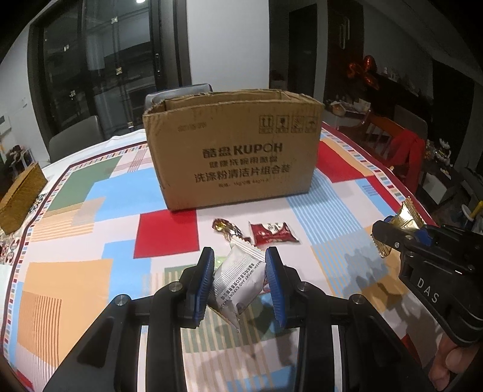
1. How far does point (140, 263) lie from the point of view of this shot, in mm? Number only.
209
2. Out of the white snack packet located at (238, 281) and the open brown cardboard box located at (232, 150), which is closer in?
white snack packet
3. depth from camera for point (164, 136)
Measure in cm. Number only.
19.0
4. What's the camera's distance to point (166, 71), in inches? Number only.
41.1
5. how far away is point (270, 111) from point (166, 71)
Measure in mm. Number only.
1366
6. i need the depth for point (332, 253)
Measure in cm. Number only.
21.3
